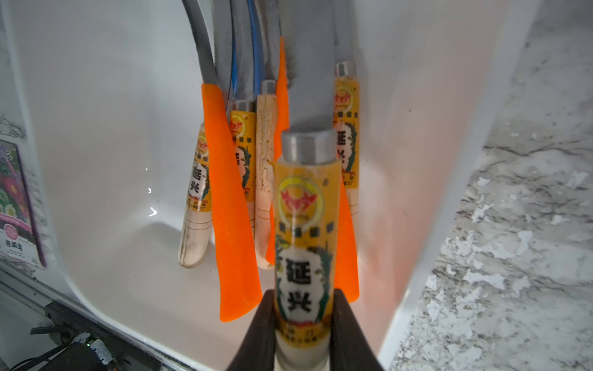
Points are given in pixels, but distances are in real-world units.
distance from point (182,23) to point (82,195) - 14.6 centimetres
point (492,217) z-depth - 14.5 centimetres
point (117,90) depth - 16.2 centimetres
depth order point (213,158) vs point (142,194) - farther - point (142,194)
depth reading for point (182,23) - 15.8 centimetres
point (112,358) z distance from camera - 29.1 centimetres
